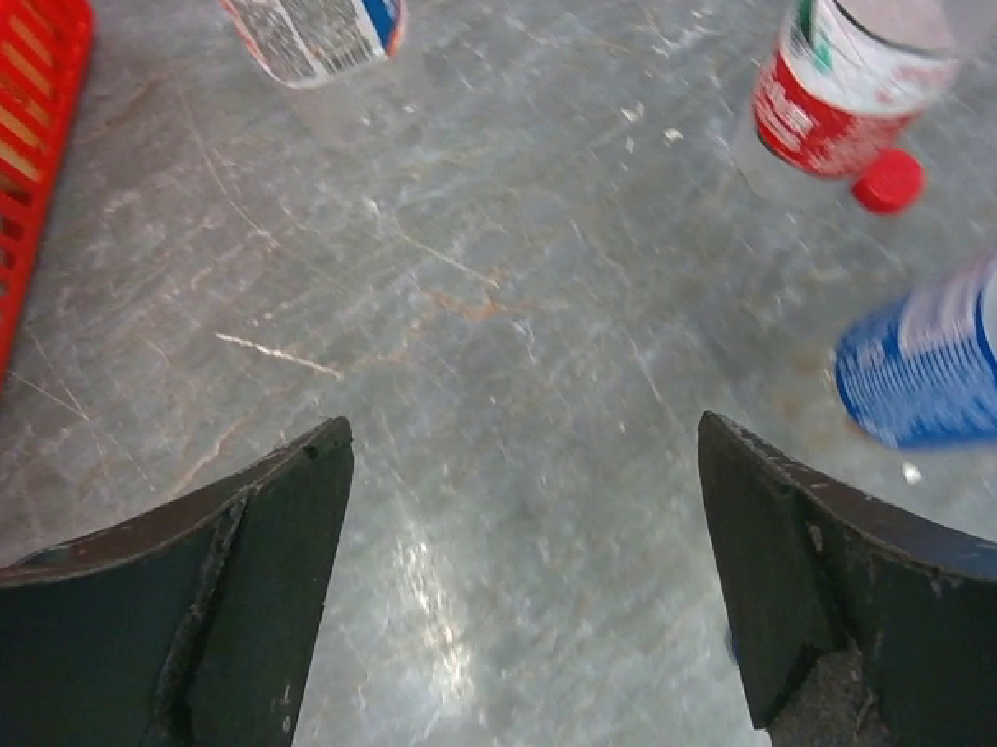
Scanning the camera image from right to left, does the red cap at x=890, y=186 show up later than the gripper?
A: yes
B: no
B: no
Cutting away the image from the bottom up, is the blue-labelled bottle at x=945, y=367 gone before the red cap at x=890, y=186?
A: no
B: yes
B: yes
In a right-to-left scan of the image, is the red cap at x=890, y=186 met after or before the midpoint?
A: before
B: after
A: before
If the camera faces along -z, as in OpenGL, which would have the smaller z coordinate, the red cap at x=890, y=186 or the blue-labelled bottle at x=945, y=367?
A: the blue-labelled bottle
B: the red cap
B: the red cap
